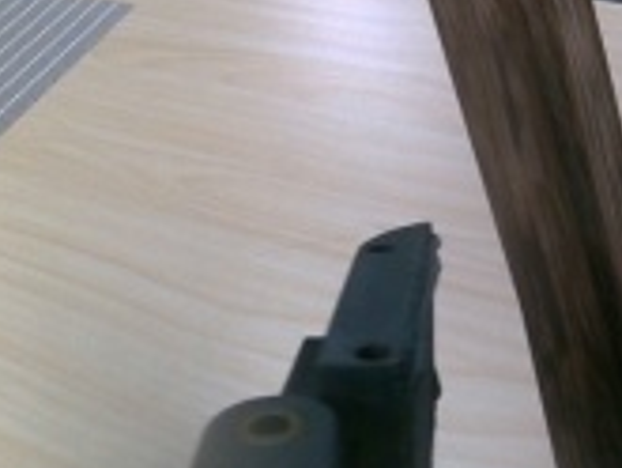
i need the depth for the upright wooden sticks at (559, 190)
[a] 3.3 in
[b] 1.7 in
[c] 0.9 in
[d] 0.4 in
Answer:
[a] 3.3 in
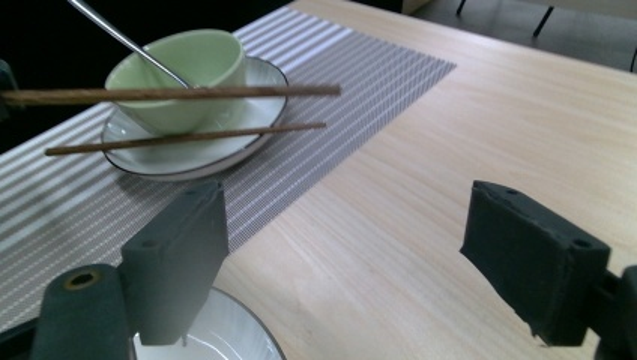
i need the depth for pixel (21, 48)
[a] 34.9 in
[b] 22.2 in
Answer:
[a] 34.9 in
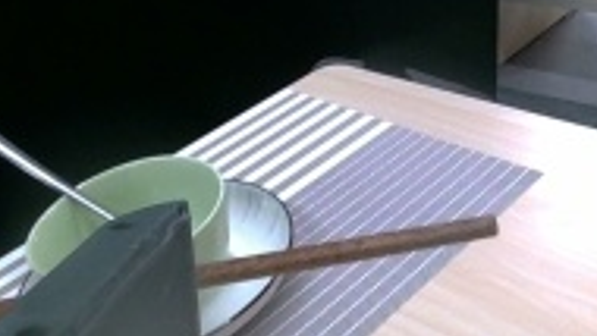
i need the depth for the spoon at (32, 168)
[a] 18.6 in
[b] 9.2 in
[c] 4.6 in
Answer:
[a] 18.6 in
